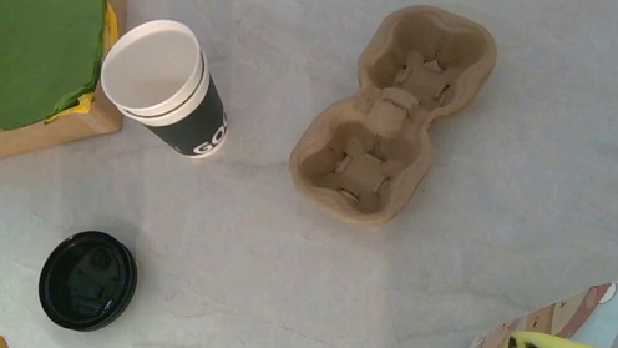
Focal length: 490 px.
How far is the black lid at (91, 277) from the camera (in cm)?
43.8
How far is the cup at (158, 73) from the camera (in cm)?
45.6
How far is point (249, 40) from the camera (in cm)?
54.5
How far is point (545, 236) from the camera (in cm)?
39.3
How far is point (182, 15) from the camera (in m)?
0.585
